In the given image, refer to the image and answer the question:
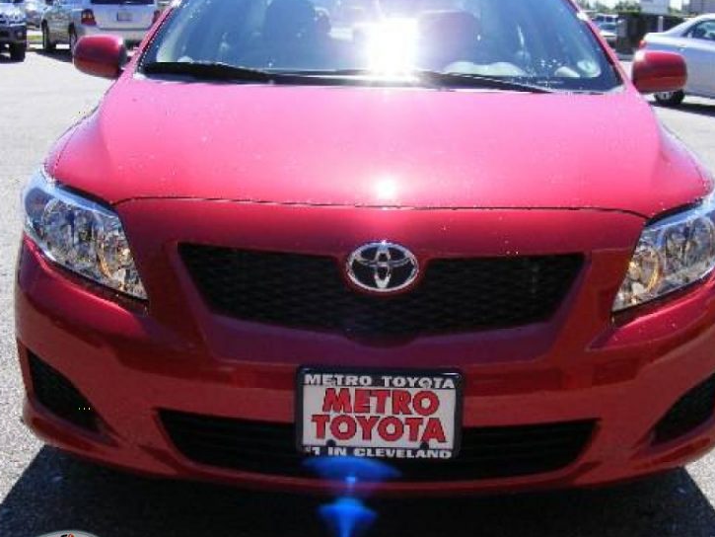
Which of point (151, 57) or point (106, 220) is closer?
point (106, 220)

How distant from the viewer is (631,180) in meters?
2.69

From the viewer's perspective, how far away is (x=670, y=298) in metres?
2.59

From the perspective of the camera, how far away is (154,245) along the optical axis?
2479 millimetres

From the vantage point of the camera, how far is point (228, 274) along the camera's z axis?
247 cm

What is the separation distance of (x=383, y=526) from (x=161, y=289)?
0.91 metres

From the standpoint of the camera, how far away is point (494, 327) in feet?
8.01

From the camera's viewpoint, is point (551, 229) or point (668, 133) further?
point (668, 133)

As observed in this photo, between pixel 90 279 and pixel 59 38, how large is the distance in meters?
23.6

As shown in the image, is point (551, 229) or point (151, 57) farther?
point (151, 57)

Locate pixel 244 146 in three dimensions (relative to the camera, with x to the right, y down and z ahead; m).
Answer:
(-0.29, -0.31, 2.79)

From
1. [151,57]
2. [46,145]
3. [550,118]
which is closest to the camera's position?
[550,118]

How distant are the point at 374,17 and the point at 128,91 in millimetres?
1013

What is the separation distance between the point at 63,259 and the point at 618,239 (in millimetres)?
1314

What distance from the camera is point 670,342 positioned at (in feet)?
8.30

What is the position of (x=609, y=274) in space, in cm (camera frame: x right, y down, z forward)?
(57, 1, 249)

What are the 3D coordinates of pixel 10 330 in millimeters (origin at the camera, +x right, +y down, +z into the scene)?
(-1422, 252, 4485)

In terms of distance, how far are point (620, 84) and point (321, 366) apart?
1.77 metres

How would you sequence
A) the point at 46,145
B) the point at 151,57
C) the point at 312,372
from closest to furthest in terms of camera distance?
the point at 312,372 → the point at 151,57 → the point at 46,145

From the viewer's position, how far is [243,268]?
246cm

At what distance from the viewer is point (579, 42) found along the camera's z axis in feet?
12.8

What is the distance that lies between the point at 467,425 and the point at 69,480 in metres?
1.30

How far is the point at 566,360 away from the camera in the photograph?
95.5 inches
